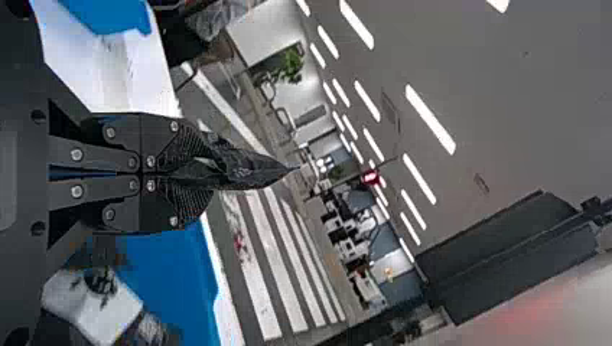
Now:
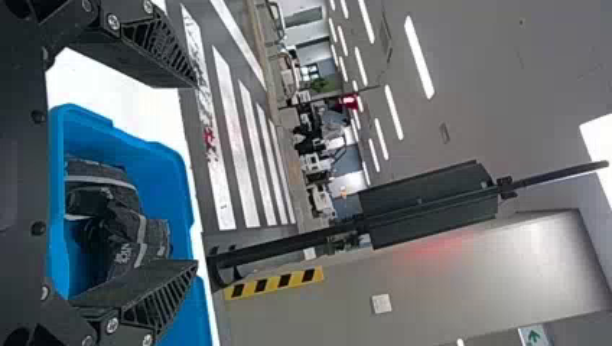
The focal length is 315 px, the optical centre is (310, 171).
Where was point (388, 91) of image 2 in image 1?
[408, 159]
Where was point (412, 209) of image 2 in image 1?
[489, 262]
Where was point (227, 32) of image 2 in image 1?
[244, 141]
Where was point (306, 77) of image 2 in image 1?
[323, 168]
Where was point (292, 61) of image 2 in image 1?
[307, 155]
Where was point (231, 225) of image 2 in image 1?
[276, 332]
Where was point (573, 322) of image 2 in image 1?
out of view
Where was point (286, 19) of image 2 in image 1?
[295, 121]
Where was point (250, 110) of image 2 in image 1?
[276, 205]
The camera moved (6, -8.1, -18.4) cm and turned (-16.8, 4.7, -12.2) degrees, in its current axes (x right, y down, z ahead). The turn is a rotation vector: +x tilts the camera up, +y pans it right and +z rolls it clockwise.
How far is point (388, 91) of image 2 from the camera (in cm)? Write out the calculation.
Match in image 1: (408, 159)
Lens distortion: small
Corrected for the turn = (408, 159) rotated by (16.8, -4.7, 12.2) degrees = (394, 84)
Disparity in y = 84 - 91 = -7 px, too small to triangulate
Depth by eye ≈ 669.1 cm
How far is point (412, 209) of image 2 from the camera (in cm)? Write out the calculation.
Match in image 1: (489, 262)
Lens distortion: small
Corrected for the turn = (489, 262) rotated by (16.8, -4.7, 12.2) degrees = (437, 196)
Disparity in x = 437 - 412 = 25 px
Pixels from centre = 437 - 310 = 127 px
Depth = (focal length * move right - pixels from centre * move ahead) / disparity = (315 * 6 - 127 * (-18.4)) / 25 = (1890 - (-2336.8)) / 25 = 4226.8 / 25 = 169.1 cm
